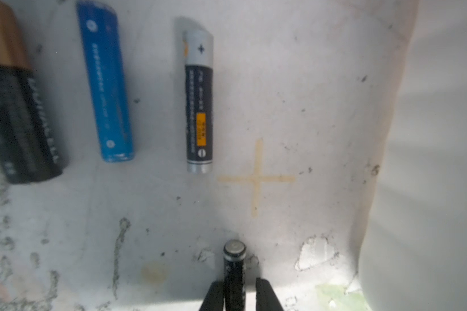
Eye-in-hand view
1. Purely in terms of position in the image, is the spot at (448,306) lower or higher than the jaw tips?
Lower
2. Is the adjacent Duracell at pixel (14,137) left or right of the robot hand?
left
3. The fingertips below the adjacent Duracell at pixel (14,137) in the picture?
Yes
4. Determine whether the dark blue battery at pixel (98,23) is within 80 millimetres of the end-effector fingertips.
No
